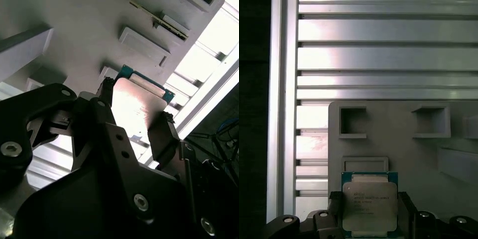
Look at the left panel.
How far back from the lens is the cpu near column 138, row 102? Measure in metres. roughly 0.144 m
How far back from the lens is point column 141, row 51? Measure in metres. roughly 0.209 m
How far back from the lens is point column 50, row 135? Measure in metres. roughly 0.104 m
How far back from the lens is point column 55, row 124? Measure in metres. roughly 0.104 m
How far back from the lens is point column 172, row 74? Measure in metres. roughly 0.243 m
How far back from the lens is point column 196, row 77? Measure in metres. roughly 0.244 m
